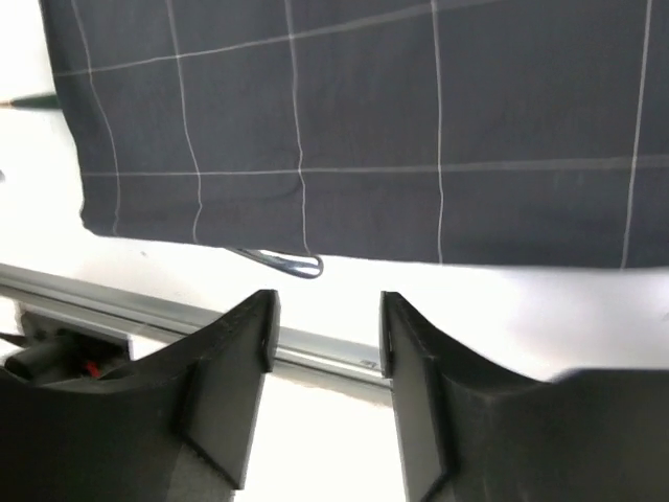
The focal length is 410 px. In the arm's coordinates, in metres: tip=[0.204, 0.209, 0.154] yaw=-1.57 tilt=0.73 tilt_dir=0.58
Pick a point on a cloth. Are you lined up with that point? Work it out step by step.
Cloth: at (437, 131)
Spot straight below the gripper: (428, 226)
Offset right in the image ≈ 0.002 m
Offset up in the image ≈ 0.059 m
Image right, in the arm's axes = (cos(yaw), sin(yaw)) = (cos(-1.57), sin(-1.57)) = (0.001, -1.000)
Image up, in the arm's axes = (-sin(yaw), cos(yaw)) = (1.000, 0.001)
Move = offset right · image right + offset up · image up = 0.002 · (0.001, -1.000) + 0.059 · (1.000, 0.001) = (0.059, -0.002) m
Goal = tip + move = (0.204, 0.209) + (0.059, -0.002) = (0.263, 0.207) m
Length of the move = √(0.059² + (-0.002)²) = 0.059 m
Lined up (within 0.02 m)? 0.059 ≥ 0.02, so no
